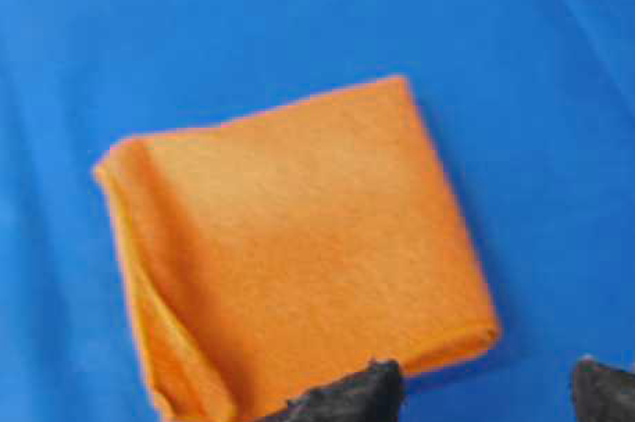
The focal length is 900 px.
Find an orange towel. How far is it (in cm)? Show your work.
Pixel: (293, 243)
Endpoints: (127, 298), (456, 203)
Span in pixels = √((456 - 127)² + (298 - 203)²) = 342 px
Actual span ≈ 13.7 cm
Depth = focal length × actual span / span in pixels = 900 × 13.7 / 342 = 36.1 cm
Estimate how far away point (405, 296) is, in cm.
35.5
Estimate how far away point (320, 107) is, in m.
0.397
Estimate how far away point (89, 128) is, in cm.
40.8
